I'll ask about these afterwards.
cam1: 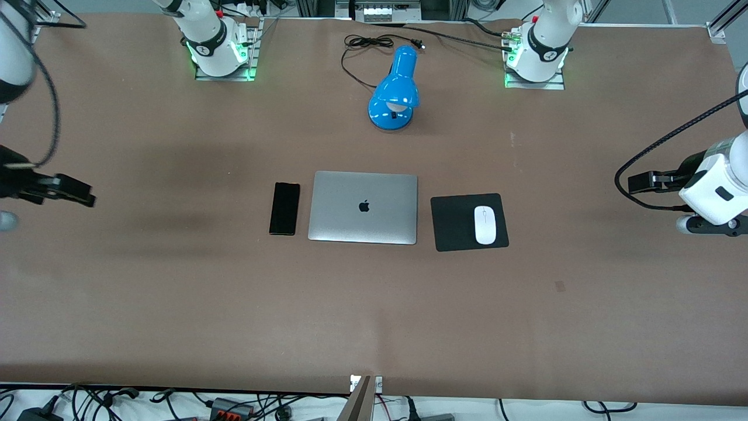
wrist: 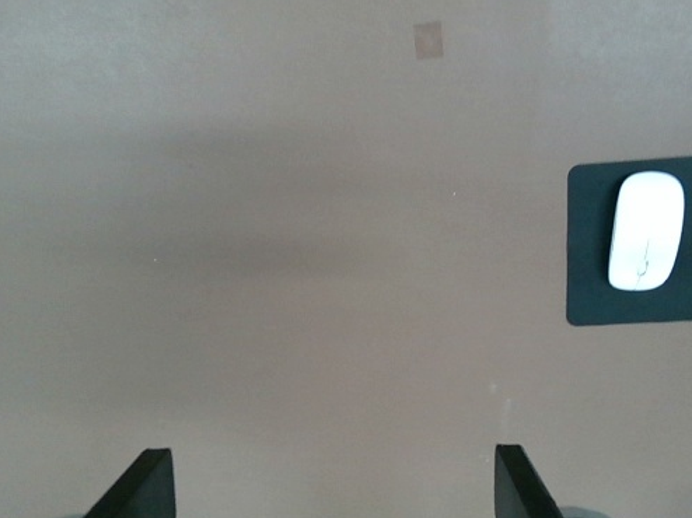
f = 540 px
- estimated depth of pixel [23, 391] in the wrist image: 0.651 meters
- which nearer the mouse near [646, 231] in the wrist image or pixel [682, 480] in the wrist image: The mouse near [646, 231] in the wrist image
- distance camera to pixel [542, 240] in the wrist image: 0.510 meters
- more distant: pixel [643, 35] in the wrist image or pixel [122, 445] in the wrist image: Pixel [122, 445] in the wrist image
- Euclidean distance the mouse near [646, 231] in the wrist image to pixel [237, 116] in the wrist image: 0.389 meters
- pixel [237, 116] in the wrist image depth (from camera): 0.512 meters
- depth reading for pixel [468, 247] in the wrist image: 0.522 meters
